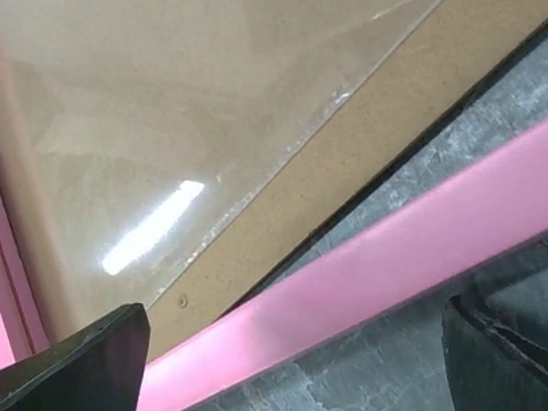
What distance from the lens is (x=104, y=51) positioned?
245 millimetres

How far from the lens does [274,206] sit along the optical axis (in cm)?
18.5

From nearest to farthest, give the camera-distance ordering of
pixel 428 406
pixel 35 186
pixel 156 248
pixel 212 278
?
pixel 428 406 < pixel 212 278 < pixel 156 248 < pixel 35 186

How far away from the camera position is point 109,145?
0.803 ft

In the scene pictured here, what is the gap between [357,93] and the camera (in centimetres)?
16.4

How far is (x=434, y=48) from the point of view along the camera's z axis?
14.8 cm

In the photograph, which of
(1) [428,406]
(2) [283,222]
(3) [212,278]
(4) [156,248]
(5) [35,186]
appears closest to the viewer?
(1) [428,406]

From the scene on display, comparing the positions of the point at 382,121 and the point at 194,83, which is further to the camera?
the point at 194,83

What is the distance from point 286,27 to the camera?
0.180 metres

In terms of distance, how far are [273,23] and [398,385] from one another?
0.381 ft

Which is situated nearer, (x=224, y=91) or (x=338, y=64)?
(x=338, y=64)

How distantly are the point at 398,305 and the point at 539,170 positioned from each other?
0.049 metres

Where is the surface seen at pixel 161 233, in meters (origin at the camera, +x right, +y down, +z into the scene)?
(-0.043, 0.011, 0.224)

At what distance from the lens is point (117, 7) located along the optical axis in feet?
0.782

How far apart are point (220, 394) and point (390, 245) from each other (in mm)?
90

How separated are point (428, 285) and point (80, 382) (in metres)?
0.084

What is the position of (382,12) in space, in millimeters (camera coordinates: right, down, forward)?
(29, -52, 158)

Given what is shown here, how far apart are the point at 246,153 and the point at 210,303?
2.20 inches

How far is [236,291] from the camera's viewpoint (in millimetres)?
198

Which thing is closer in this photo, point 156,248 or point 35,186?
point 156,248

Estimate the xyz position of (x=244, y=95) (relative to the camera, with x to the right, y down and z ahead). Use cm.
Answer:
(-1.0, -3.6, 19.3)

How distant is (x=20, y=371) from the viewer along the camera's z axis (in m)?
0.098

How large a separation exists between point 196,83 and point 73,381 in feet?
0.431
